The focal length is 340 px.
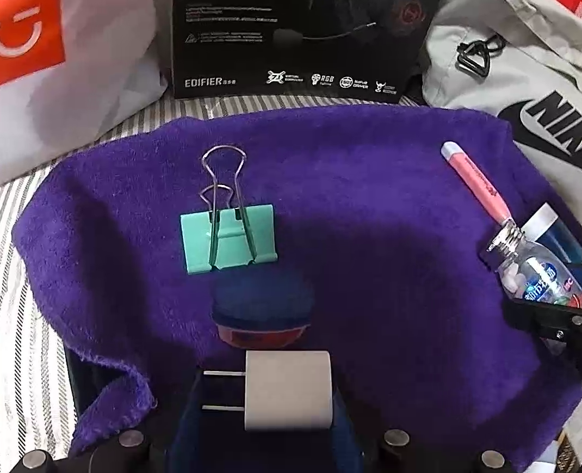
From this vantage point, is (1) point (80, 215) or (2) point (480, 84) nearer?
(1) point (80, 215)

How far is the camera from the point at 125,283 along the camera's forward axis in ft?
0.428

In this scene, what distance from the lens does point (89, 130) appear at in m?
0.183

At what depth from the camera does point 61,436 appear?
0.094 m

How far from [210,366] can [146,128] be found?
0.175 meters

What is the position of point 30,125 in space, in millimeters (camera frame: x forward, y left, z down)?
(141, 145, -71)

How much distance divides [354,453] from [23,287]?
0.168 meters

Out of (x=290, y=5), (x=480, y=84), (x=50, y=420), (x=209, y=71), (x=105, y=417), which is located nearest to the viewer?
(x=105, y=417)

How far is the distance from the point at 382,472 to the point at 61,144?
23.2 cm

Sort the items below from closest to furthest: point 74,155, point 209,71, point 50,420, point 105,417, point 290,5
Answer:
point 105,417 → point 50,420 → point 74,155 → point 290,5 → point 209,71

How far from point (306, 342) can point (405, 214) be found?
106mm

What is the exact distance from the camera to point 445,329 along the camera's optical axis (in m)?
0.151

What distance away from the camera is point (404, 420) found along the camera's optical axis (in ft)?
0.395

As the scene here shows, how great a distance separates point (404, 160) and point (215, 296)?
18.0 centimetres

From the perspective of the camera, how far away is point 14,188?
6.53 inches

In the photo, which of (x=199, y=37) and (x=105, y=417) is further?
(x=199, y=37)

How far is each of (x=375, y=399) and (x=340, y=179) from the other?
0.129 meters

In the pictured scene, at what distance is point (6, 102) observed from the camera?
117mm

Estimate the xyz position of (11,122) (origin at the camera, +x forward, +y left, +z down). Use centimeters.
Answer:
(12.9, 15.0, -7.2)

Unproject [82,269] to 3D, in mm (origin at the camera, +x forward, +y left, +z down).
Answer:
(106, 77, 10)

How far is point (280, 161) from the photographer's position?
0.633 ft

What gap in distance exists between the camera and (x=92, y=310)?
98 millimetres

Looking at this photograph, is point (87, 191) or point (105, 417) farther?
point (87, 191)
